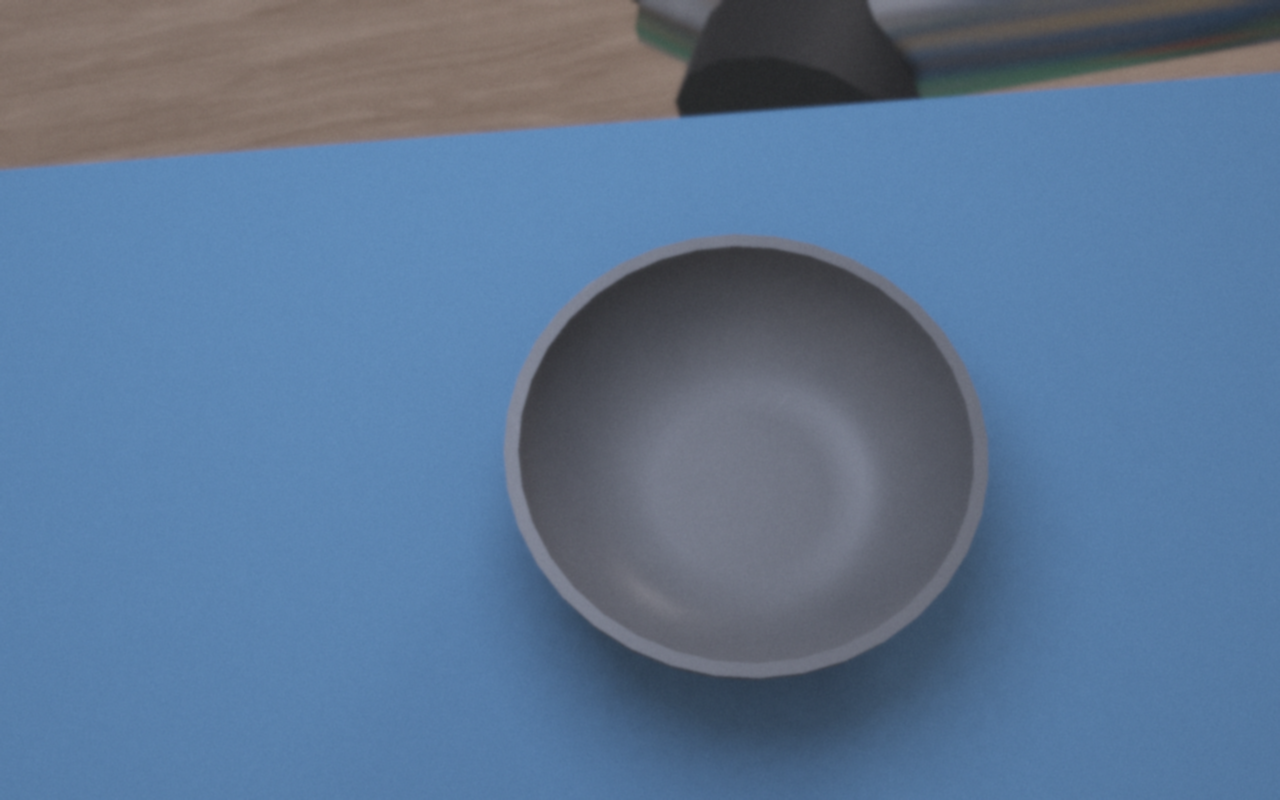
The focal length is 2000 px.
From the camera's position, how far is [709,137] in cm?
48.6

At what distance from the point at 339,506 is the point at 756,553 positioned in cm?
9.3

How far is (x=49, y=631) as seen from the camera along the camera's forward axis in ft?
1.417

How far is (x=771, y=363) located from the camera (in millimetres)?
453

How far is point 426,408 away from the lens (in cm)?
45.5

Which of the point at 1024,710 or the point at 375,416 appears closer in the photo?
the point at 1024,710

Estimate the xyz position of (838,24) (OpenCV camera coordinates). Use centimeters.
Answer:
(7.8, -14.8, 78.9)

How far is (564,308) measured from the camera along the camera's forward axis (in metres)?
0.433

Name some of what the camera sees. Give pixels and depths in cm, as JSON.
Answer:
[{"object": "bowl", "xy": [746, 456], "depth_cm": 44.6}]

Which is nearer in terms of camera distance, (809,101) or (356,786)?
(356,786)

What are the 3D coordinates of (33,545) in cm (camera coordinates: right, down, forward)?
(-13.4, 3.2, 44.0)

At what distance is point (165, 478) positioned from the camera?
1.467 ft

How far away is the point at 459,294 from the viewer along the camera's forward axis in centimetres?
46.7

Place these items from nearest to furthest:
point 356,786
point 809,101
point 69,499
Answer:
point 356,786
point 69,499
point 809,101

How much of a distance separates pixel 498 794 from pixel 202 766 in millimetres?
63

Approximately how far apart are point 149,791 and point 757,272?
0.564 feet

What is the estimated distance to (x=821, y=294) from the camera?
446 millimetres

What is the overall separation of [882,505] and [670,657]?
0.067 meters
